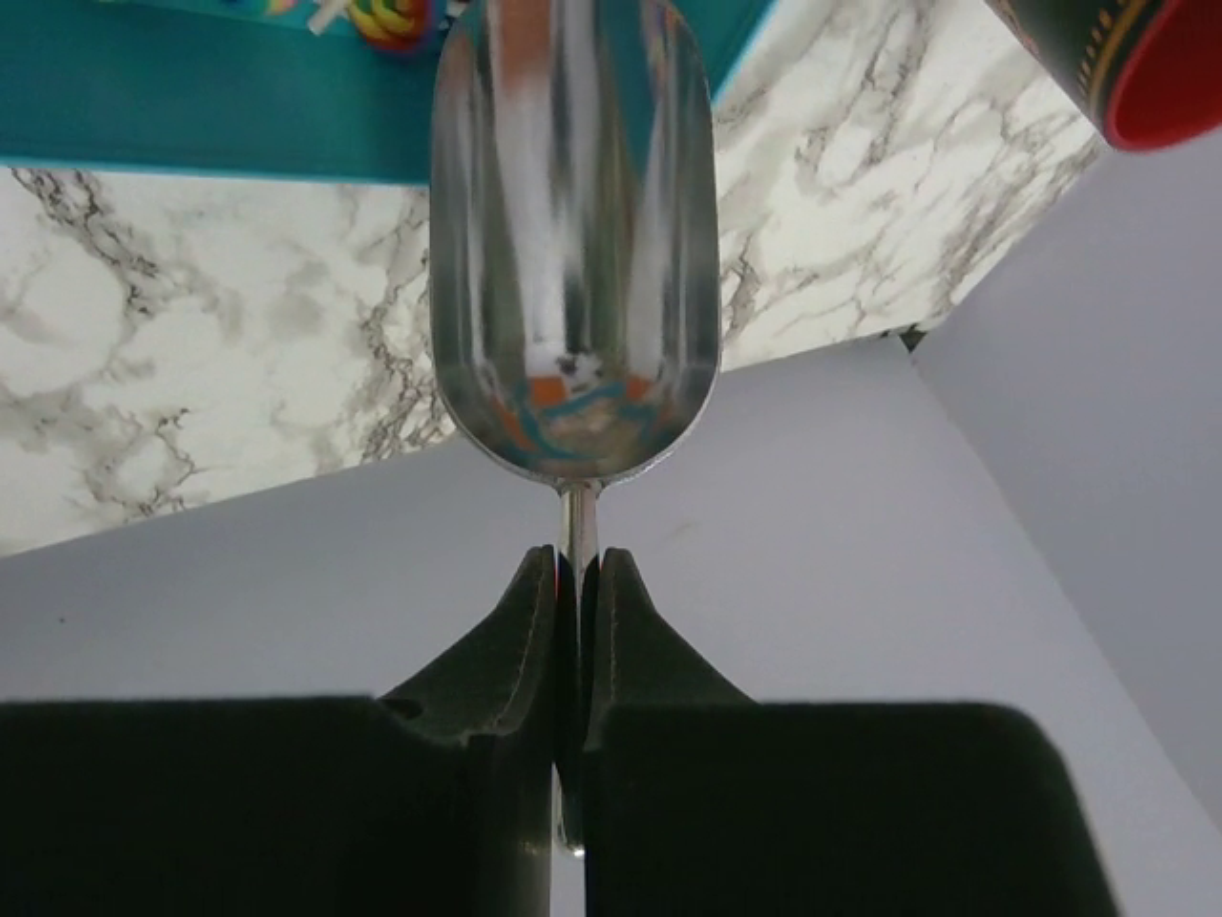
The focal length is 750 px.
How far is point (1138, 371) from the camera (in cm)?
45.4
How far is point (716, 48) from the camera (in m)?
0.190
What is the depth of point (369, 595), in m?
0.446
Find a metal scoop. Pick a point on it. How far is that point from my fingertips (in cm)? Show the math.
Where the fingertips would meet: at (585, 562), depth: about 14.9 cm
Metal scoop: at (575, 277), depth: about 13.3 cm
Forward = object depth - fingertip depth = 13.3 - 14.9 = -1.6 cm
Right of the fingertips: about -0.1 cm
Down from the fingertips: about -5.2 cm
Total distance = sqrt(forward^2 + right^2 + down^2) = sqrt((-1.6)^2 + (-0.1)^2 + (-5.2)^2) = 5.4 cm
